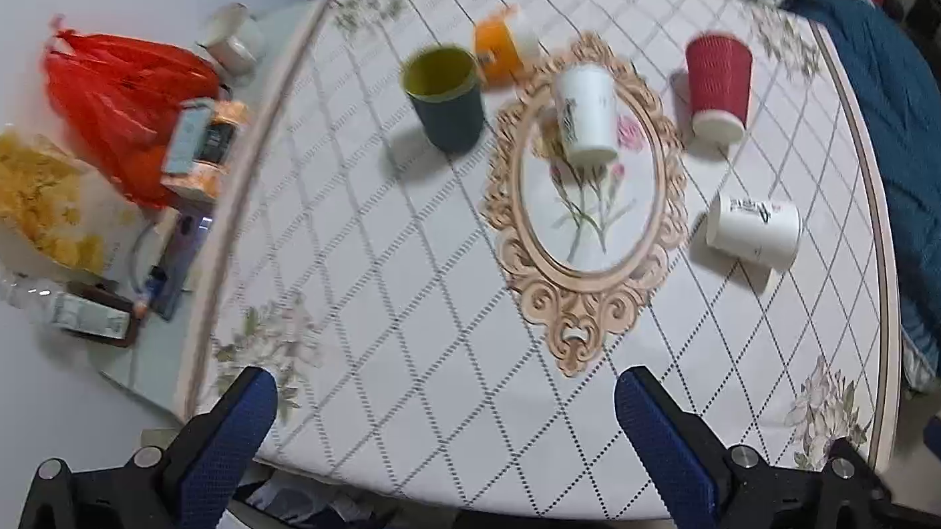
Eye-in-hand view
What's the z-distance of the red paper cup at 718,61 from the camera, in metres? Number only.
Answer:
0.337
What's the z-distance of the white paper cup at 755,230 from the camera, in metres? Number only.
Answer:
0.293
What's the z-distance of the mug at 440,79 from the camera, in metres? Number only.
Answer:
0.385
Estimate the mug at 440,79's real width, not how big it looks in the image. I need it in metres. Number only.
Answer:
0.066
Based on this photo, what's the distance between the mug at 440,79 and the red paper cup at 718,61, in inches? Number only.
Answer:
12.0
